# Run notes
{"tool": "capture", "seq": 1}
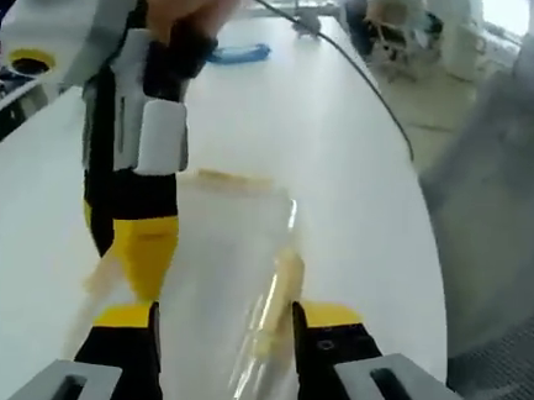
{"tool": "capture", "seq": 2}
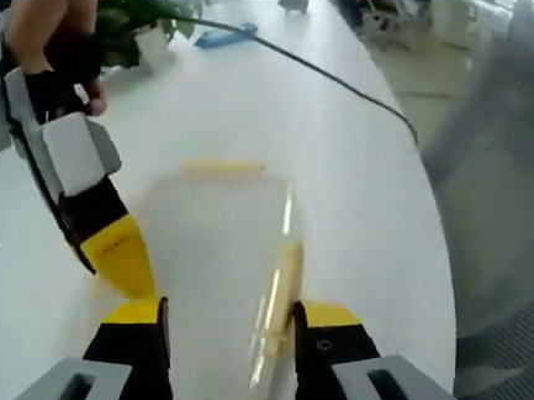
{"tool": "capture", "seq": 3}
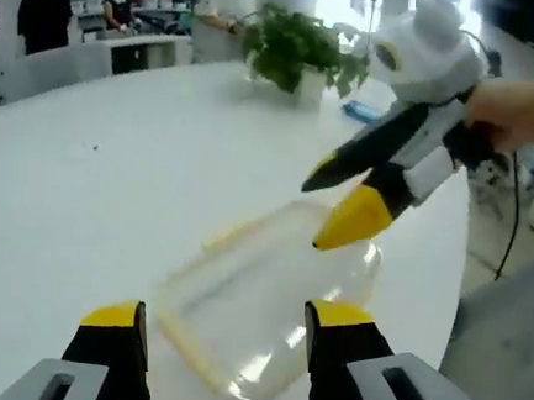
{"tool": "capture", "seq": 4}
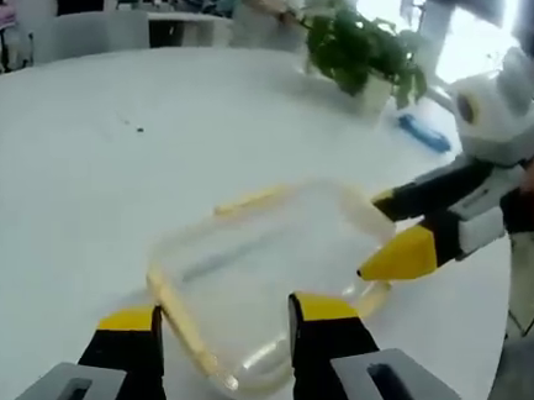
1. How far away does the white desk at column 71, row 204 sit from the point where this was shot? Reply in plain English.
Seen from the camera, the white desk at column 71, row 204 lies at a depth of 21.5 cm.
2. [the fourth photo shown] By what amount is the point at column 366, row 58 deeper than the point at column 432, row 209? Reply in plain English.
The distance from the camera to the point at column 366, row 58 exceeds that to the point at column 432, row 209 by 33.9 cm.
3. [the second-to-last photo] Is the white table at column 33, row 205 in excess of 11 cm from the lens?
Yes.
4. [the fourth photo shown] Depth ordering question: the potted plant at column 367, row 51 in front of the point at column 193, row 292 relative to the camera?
No.
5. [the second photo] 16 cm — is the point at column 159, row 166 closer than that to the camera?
No.
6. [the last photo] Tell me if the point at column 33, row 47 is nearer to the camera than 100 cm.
Yes.
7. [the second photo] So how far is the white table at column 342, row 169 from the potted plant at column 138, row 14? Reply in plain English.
The white table at column 342, row 169 and the potted plant at column 138, row 14 sit about 56.8 cm from each other.
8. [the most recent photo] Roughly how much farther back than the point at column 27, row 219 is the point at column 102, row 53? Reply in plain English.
The depth of the point at column 102, row 53 exceeds that of the point at column 27, row 219 by 46.7 cm.
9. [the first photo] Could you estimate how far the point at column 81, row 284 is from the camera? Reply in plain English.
The distance from the camera to the point at column 81, row 284 is 20.4 cm.
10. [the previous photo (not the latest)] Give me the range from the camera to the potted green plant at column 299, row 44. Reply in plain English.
The camera sees the potted green plant at column 299, row 44 at a depth of 58.2 cm.
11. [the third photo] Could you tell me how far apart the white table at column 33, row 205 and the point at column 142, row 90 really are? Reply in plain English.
distance from the white table at column 33, row 205 to the point at column 142, row 90 is roughly 55.6 cm
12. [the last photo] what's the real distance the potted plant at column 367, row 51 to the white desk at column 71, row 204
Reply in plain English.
The potted plant at column 367, row 51 and the white desk at column 71, row 204 are 65.1 cm apart.
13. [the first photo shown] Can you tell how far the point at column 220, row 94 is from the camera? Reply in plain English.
The distance from the camera to the point at column 220, row 94 is 49.7 cm.
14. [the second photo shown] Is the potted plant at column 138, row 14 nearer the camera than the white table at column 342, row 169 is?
No.
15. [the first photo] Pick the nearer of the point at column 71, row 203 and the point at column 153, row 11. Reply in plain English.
Measured from the camera, the closer of the point at column 71, row 203 and the point at column 153, row 11 is the point at column 153, row 11.
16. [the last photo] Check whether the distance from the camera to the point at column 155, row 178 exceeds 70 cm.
No.
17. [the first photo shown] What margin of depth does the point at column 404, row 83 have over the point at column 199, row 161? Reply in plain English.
Along the optical axis, the point at column 404, row 83 is offset behind the point at column 199, row 161 by 230.3 cm.
